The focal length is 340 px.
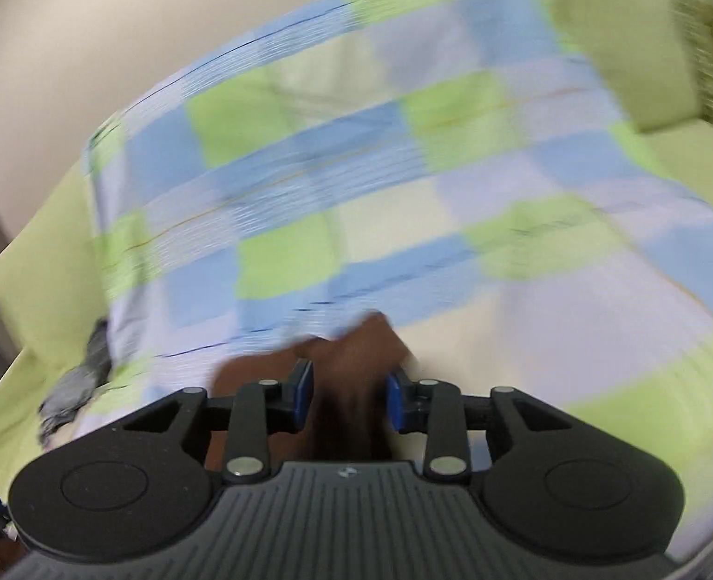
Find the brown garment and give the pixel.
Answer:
[350,356]

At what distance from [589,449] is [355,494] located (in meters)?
0.047

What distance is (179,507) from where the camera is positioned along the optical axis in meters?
0.040

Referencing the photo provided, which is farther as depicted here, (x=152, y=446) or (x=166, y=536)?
(x=152, y=446)

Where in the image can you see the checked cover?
[402, 193]

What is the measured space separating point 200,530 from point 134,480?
0.67 inches

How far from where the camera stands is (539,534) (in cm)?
3.5

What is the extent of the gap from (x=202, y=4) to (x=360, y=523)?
0.828m

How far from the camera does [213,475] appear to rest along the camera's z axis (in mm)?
52

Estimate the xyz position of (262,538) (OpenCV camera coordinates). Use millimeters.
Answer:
(-13, 35, 38)

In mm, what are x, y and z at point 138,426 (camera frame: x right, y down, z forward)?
(-53, 34, 67)

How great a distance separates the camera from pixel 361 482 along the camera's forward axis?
5.2cm

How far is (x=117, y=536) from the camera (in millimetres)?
31

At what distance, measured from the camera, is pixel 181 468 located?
1.96 inches

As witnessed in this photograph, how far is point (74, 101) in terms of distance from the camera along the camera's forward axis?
0.538m

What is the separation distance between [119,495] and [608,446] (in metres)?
0.091

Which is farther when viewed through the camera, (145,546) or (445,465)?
(445,465)

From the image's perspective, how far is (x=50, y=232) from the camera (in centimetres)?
58.6
